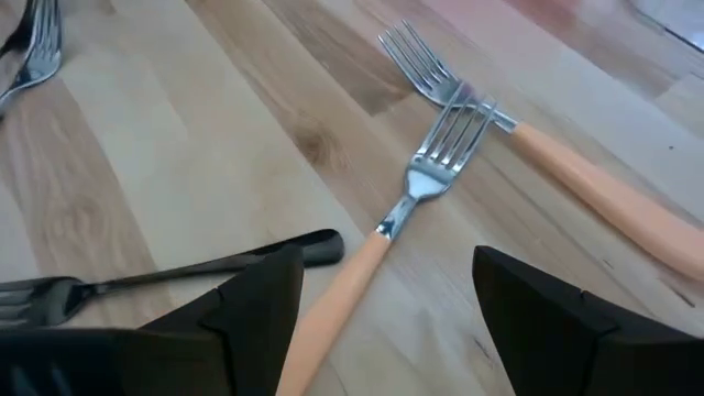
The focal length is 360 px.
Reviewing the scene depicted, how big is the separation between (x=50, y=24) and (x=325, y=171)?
22.8cm

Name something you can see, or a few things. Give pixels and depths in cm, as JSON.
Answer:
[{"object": "dark fork", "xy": [165, 274], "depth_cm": 16.1}]

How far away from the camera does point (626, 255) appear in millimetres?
158

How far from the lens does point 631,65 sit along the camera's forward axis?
209 mm

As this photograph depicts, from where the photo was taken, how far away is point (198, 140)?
0.644 ft

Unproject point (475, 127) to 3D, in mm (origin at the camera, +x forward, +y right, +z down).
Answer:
(192, 64, -40)

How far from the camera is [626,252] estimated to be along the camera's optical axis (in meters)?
0.159

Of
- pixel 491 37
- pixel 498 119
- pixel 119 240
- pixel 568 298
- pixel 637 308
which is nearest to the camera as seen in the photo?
pixel 568 298

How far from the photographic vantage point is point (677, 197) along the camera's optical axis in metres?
0.170

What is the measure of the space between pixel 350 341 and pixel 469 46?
18.6 cm

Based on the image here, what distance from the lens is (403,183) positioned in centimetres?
17.9

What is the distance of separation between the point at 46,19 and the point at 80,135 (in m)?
0.113

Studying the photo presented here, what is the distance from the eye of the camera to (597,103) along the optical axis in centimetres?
19.7

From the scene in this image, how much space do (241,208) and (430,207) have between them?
0.093 m

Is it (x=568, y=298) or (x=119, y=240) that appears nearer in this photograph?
(x=568, y=298)

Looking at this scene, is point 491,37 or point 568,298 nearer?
point 568,298

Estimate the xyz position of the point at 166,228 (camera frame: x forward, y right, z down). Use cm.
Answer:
(17.3, -9.3, 1.4)

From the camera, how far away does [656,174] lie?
176 millimetres
